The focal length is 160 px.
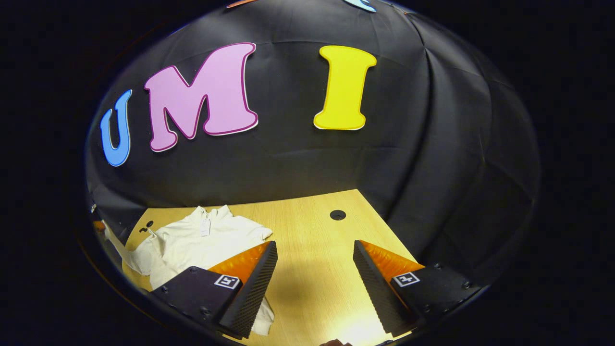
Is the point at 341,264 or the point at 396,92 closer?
the point at 341,264

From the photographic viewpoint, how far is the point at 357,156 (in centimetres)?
52.9

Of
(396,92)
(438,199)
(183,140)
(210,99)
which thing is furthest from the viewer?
(438,199)

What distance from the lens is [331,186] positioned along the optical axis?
23.80 inches

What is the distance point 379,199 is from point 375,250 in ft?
1.992

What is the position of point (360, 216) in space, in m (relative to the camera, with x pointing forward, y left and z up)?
(0.492, -0.178, -0.154)

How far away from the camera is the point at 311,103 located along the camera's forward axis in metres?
0.371

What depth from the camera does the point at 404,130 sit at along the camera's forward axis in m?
0.475

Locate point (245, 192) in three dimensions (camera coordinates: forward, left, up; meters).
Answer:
(0.527, 0.233, -0.064)

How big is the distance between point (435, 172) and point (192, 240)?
0.932m

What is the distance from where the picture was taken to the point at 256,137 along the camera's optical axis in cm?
39.9

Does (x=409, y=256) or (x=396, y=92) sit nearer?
(x=409, y=256)

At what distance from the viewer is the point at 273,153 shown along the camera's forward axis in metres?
0.447

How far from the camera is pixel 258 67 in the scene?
0.271m

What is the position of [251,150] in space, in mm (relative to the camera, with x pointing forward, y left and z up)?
(423, 168, 90)

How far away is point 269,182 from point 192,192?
32.3 centimetres

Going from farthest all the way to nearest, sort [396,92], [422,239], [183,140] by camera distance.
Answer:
[422,239] > [396,92] > [183,140]

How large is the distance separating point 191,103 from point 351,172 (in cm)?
60.1

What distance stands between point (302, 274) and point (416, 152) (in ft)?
2.027

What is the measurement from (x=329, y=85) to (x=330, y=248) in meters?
0.506

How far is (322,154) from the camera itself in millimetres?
492

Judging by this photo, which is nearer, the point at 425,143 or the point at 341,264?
the point at 341,264

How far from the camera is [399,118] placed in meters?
0.444
